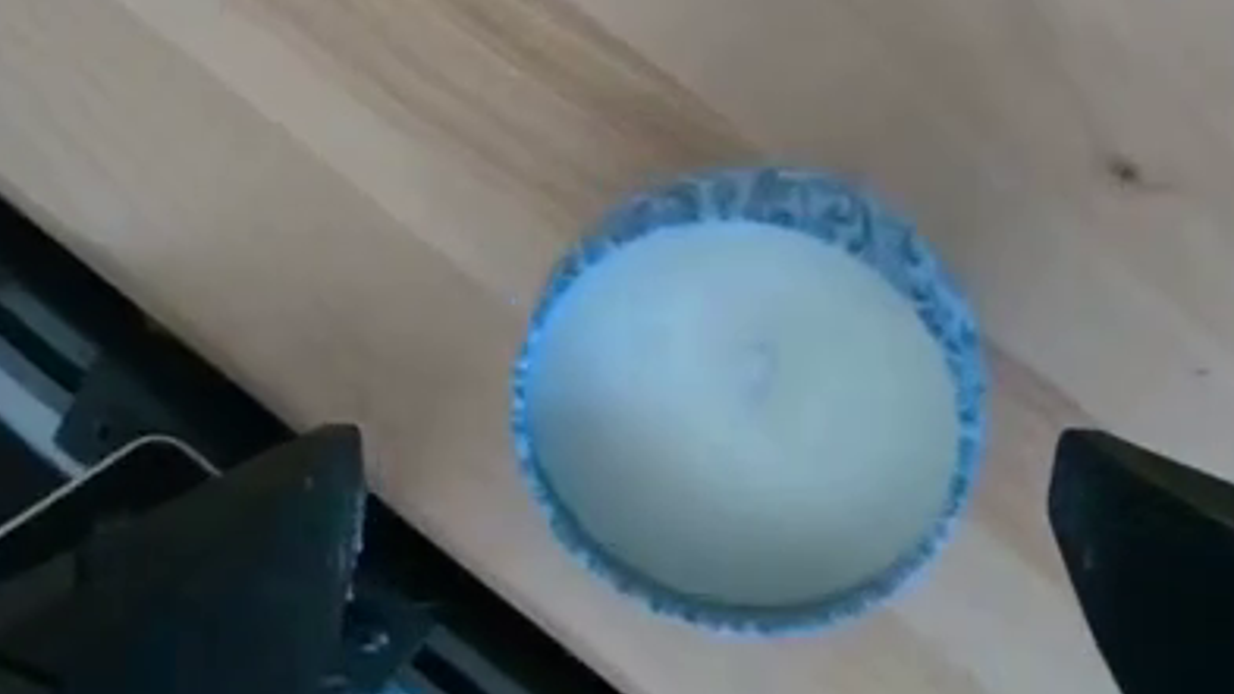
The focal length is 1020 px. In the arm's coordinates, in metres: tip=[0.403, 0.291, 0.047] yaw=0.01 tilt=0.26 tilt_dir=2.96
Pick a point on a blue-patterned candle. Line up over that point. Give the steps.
Blue-patterned candle: pixel (745, 394)
Going straight down, the gripper lands at: (754, 391)
Gap right in the image ≈ -0.001 m
Gap up in the image ≈ 0.000 m
Image right, in the arm's axes = (cos(yaw), sin(yaw)) = (cos(0.01), sin(0.01)) = (1.000, 0.010)
Image up, in the arm's axes = (-sin(yaw), cos(yaw)) = (-0.010, 1.000)
Move = gap right × image right + gap up × image up = -0.001 × (1.000, 0.010) + 0.000 × (-0.010, 1.000) = (-0.001, 0.000) m
New position = tip + move = (0.403, 0.291) + (-0.001, 0.000) = (0.402, 0.291) m
Length of the move = √((-0.001)² + 0.000²) = 0.001 m
Lined up to begin with (within 0.02 m)? 0.001 < 0.02, so yes
